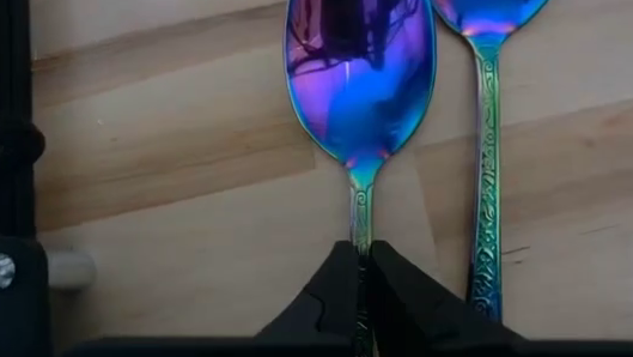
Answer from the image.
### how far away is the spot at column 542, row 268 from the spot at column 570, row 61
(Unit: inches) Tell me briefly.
It comes to 2.1 in.

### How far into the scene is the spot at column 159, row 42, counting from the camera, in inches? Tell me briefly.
About 5.1 in from the camera.

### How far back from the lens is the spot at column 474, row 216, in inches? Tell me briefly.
That's 3.9 in.

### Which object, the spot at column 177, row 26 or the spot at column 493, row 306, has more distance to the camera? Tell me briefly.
The spot at column 177, row 26 is the farther one.

